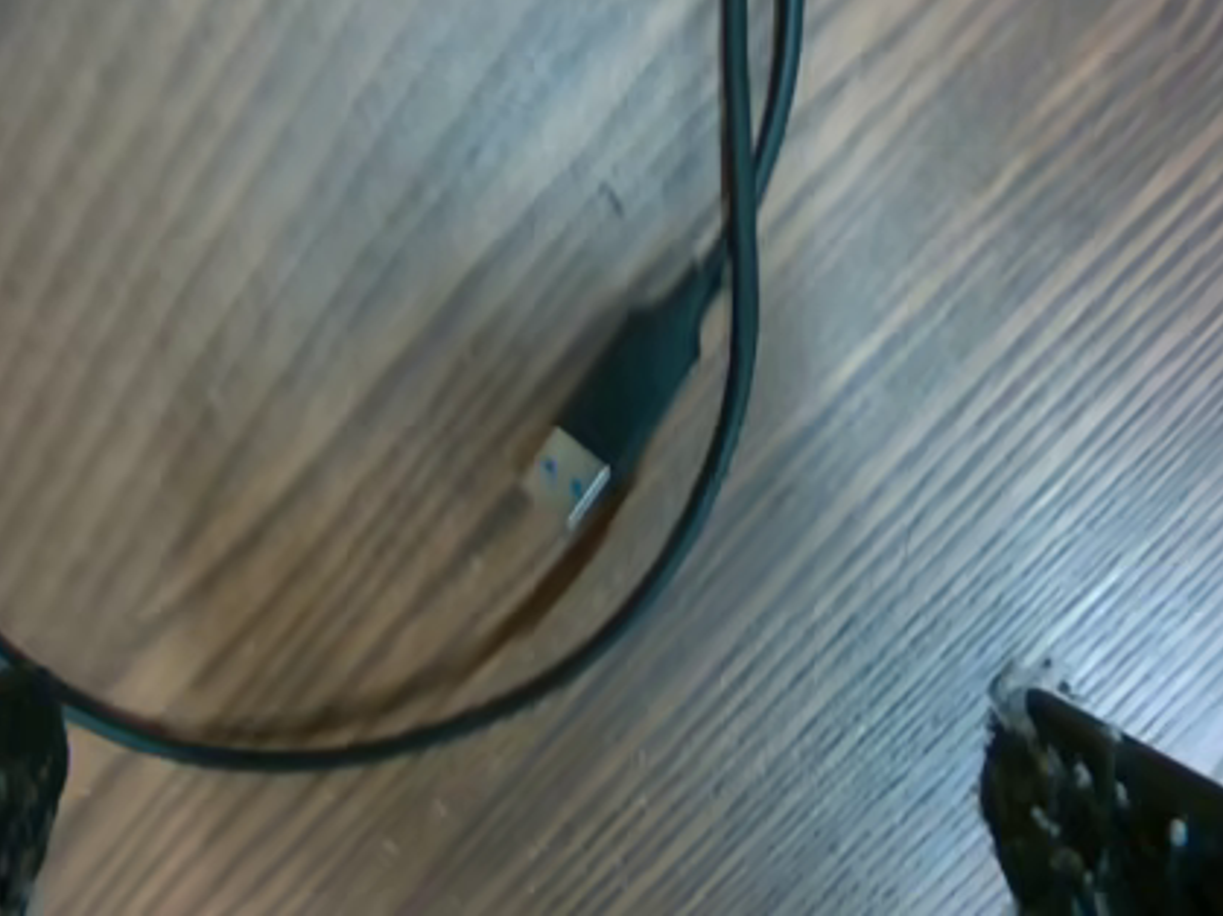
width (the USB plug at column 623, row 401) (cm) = 1.5
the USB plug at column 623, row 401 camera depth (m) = 0.167
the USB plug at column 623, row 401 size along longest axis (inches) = 2.0
